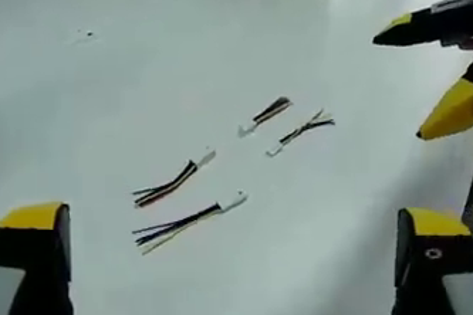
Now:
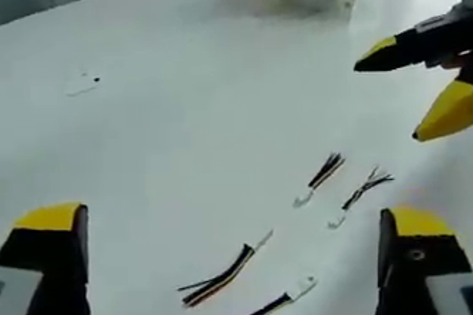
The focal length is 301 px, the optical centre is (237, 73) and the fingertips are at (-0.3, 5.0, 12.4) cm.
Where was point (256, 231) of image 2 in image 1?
[202, 152]
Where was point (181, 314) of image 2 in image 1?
[132, 212]
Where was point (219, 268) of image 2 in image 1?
[167, 180]
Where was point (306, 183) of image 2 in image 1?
[251, 118]
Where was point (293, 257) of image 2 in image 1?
[230, 175]
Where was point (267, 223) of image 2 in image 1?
[210, 144]
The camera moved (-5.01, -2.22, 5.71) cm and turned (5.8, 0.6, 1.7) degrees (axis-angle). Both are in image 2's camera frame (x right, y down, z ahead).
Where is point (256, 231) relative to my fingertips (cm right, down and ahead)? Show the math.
Match in image 1: (202, 152)
Lens distortion: large, but it mostly cancels out here
Without the rotation = (202, 152) rotated by (-5.8, -0.6, -1.7) degrees = (200, 187)
Disparity in x = 200 - 256 = -56 px
Pixels from centre = 200 - 237 = -37 px
Depth = (focal length * move right - pixels from centre * move ahead) / disparity = (301 * (-5.01) - (-37) * 5.71) / (-56) = (-1508.01 - (-211.27)) / (-56) = -1296.74 / (-56) = 23.2 cm
Right of the camera: about 1.6 cm
Down from the camera: about 13.6 cm
From the fingertips = (right, down, depth) - fingertips = (1.6, 13.6, 23.2) - (-0.3, 5.0, 12.4) = (1.9, 8.6, 10.8) cm
If I closed now, would that point be between the fingertips? no
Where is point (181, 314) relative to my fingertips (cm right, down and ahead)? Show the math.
Match in image 1: (132, 212)
Lens distortion: too large to triangulate
Estimated depth: about 15.7 cm
Right of the camera: about -4.0 cm
Down from the camera: about 16.9 cm
From the fingertips = (right, down, depth) - fingertips = (-4.0, 16.9, 15.7) - (-0.3, 5.0, 12.4) = (-3.7, 11.9, 3.3) cm
If I closed now, would that point be between the fingertips? no
